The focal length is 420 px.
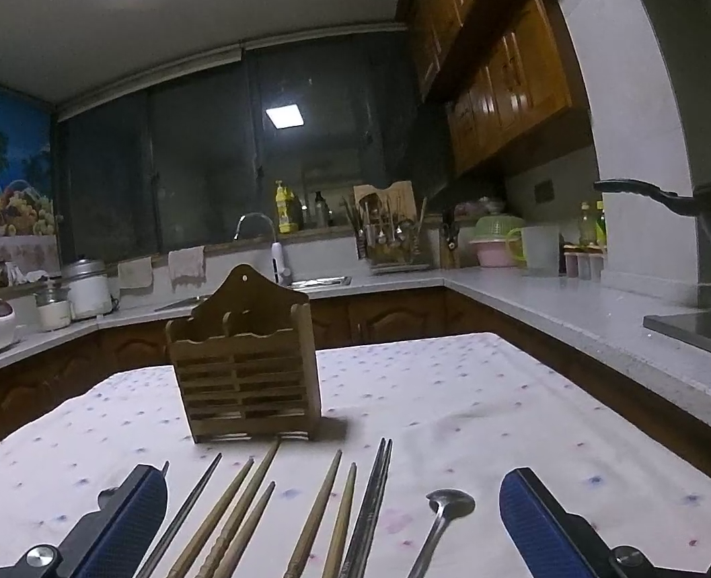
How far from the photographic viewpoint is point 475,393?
1.546 ft

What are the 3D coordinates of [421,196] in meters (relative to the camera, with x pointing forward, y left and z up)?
(2.130, -0.346, 0.489)

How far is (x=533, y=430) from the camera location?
355mm

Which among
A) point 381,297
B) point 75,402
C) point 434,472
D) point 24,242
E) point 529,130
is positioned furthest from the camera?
point 24,242

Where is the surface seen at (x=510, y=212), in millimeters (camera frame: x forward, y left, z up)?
(2087, -823, 427)

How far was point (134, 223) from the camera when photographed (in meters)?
2.204

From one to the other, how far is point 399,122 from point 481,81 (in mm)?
741

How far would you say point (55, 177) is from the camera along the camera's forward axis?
6.928ft

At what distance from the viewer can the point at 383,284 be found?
1.509 m

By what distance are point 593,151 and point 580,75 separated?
466 mm

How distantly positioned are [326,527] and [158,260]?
2091 mm

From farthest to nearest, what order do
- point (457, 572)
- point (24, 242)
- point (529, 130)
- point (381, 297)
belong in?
point (24, 242) > point (381, 297) > point (529, 130) > point (457, 572)

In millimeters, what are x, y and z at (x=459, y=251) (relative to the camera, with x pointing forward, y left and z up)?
(1859, -473, 179)

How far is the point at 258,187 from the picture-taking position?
2.176 metres

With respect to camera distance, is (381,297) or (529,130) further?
(381,297)

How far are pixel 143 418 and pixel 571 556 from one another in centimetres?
56.5

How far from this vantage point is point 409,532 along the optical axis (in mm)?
237

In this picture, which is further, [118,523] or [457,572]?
[457,572]

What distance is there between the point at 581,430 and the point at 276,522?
0.928ft

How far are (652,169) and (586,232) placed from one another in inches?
22.15

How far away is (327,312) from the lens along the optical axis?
150.7cm

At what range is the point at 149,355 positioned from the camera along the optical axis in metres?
1.518
